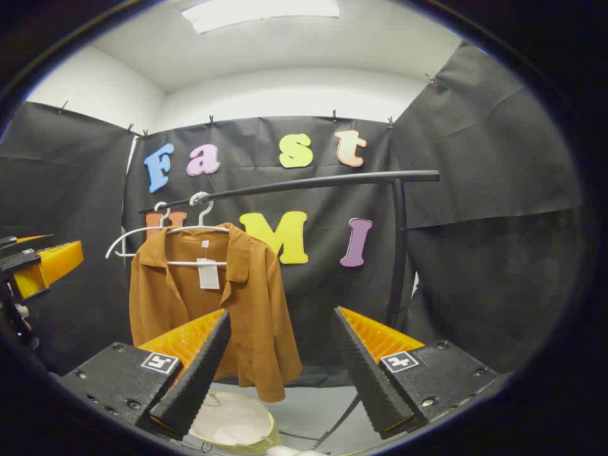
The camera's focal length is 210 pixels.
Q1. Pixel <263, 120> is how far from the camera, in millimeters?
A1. 1136 mm

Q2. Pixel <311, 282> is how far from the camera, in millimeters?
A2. 1049 mm

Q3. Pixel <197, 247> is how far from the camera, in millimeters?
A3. 460 mm

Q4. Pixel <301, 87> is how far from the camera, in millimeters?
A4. 1519 mm

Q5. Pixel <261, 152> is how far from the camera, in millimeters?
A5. 1116 mm

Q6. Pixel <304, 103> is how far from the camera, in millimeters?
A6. 1487 mm

